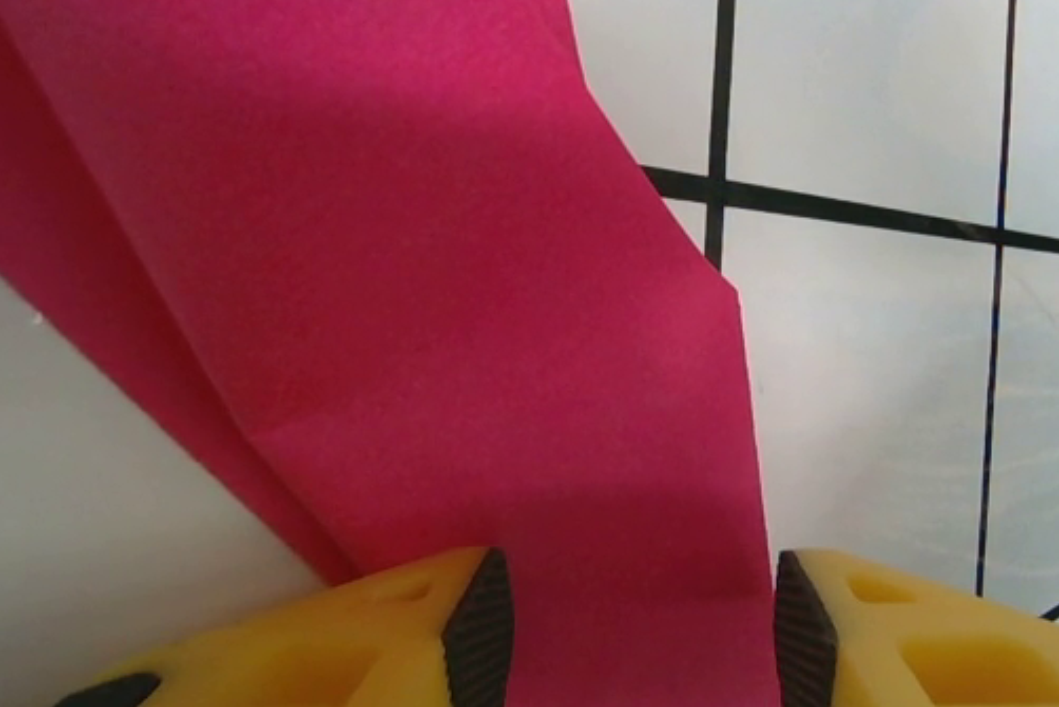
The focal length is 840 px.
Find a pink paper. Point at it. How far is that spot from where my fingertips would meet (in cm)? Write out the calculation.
Where the fingertips would meet: at (641, 585), depth: about 9.4 cm
Pink paper: at (287, 28), depth: about 7.5 cm
Forward = object depth - fingertip depth = 7.5 - 9.4 = -1.9 cm
Right of the fingertips: about -3.2 cm
Down from the fingertips: about -5.7 cm
Distance = sqrt(forward^2 + right^2 + down^2) = sqrt((-1.9)^2 + (-3.2)^2 + (-5.7)^2) = 6.8 cm
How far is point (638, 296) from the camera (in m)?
0.100
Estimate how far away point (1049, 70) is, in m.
0.209
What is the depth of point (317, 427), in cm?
8.3
